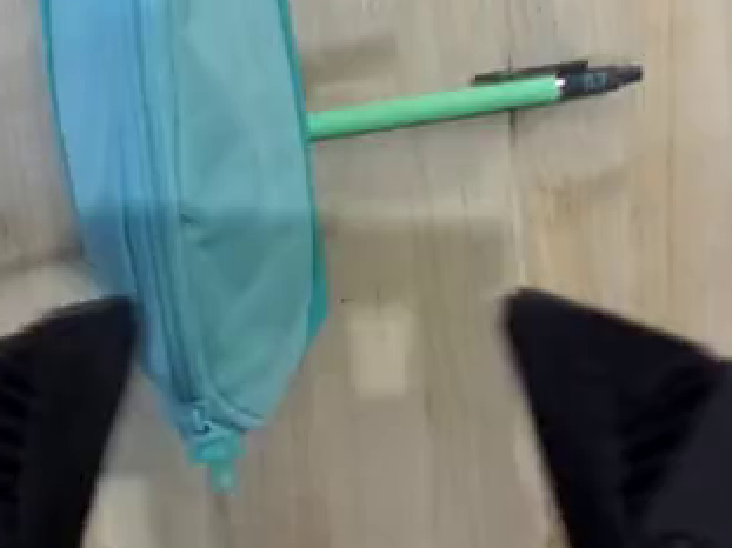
* **camera range to the spot at pixel (551, 156):** 34.9 cm
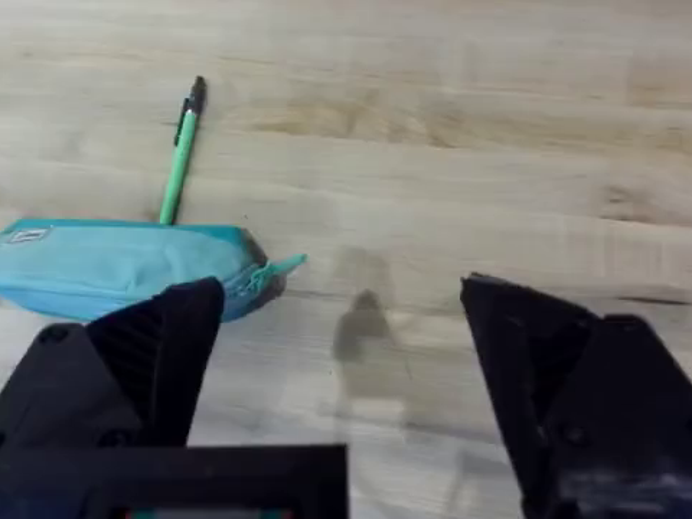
* **camera range to the spot at pixel (397, 26):** 44.5 cm
